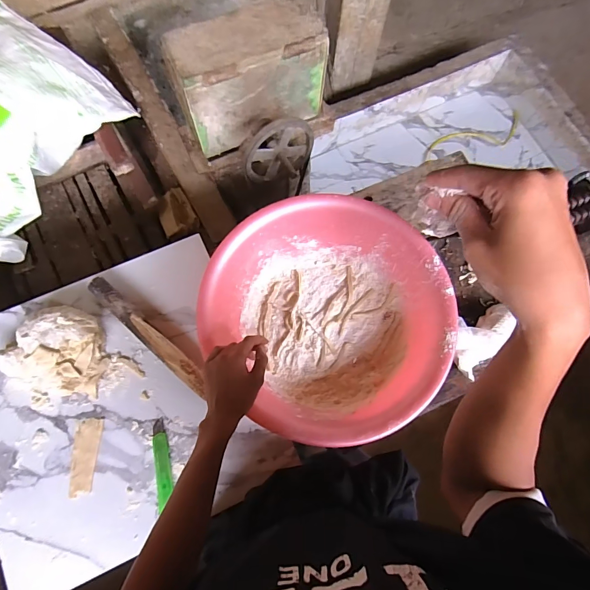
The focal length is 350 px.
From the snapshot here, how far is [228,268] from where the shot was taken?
0.607 m

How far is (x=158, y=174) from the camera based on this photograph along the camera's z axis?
4.114 ft

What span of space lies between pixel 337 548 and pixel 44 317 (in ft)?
1.904

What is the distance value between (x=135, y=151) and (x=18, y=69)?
0.366 metres

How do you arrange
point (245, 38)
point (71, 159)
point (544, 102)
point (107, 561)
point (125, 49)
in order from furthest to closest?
1. point (544, 102)
2. point (125, 49)
3. point (71, 159)
4. point (245, 38)
5. point (107, 561)

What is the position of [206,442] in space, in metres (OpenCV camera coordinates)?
(-0.116, 0.196, 0.456)

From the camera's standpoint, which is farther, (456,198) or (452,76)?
(452,76)

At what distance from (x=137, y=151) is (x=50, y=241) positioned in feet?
1.307

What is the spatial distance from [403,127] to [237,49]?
1.220m

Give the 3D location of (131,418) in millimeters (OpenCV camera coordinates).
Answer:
(-282, 217, 610)

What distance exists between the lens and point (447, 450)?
0.348 m

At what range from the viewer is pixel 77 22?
1.269 m

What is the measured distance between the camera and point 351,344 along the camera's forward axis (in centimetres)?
66.1

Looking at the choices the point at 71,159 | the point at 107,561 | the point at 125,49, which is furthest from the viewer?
the point at 125,49

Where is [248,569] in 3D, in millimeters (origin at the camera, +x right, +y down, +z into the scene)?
(-45, 267, 321)

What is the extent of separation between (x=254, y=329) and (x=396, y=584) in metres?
0.467

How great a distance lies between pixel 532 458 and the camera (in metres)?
0.306

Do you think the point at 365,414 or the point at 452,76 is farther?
the point at 452,76

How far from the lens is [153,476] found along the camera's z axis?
0.575m

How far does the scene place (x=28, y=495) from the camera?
0.572 meters

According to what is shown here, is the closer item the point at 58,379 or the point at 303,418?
the point at 303,418

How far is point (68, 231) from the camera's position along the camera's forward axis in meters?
1.152

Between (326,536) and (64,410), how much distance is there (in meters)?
0.503
